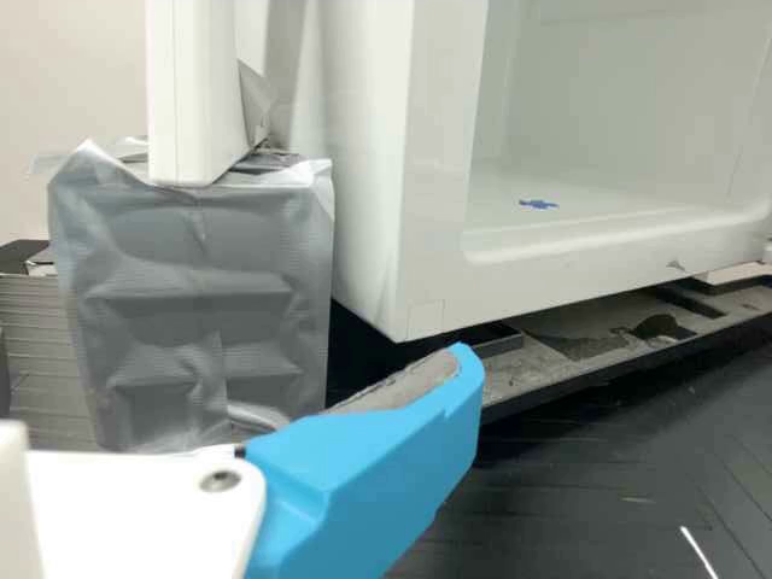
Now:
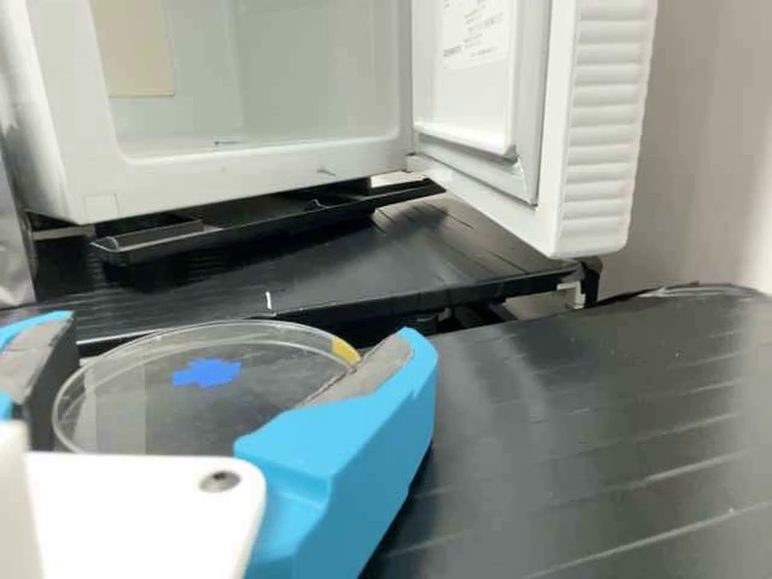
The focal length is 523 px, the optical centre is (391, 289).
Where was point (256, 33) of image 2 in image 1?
[551, 49]
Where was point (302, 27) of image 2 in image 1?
[630, 48]
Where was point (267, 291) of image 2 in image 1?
[677, 518]
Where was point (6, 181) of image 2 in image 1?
[329, 285]
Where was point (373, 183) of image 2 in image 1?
[715, 278]
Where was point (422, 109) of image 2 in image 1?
out of view
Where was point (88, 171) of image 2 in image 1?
[423, 272]
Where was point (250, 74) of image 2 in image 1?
[527, 97]
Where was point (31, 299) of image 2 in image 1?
hidden
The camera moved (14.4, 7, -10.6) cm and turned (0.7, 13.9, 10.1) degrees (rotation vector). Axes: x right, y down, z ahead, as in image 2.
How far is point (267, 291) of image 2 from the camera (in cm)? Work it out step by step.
Match in image 1: (677, 518)
Lens distortion: small
Corrected for the turn = (677, 518) rotated by (-0.7, -13.9, -10.1) degrees = (562, 464)
Parallax in x = 562 − 267 = 295 px
Pixels from centre = 562 − 391 = 171 px
Depth = (focal length × move right − pixels from centre × move ahead) ÷ parallax = (523 × 14.4 − 171 × (-10.6)) ÷ 295 = (7531.2 − (-1812.6)) ÷ 295 = 9343.8 ÷ 295 = 31.7 cm
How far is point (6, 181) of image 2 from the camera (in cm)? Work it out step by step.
Match in image 1: (329, 285)
Lens distortion: small
Corrected for the turn = (329, 285) rotated by (-0.7, -13.9, -10.1) degrees = (195, 315)
Parallax in x = 195 − 6 = 189 px
Pixels from centre = 195 − 391 = -196 px
Depth = (focal length × move right − pixels from centre × move ahead) ÷ parallax = (523 × 14.4 − (-196) × (-10.6)) ÷ 189 = (7531.2 − 2077.6) ÷ 189 = 5453.6 ÷ 189 = 28.9 cm
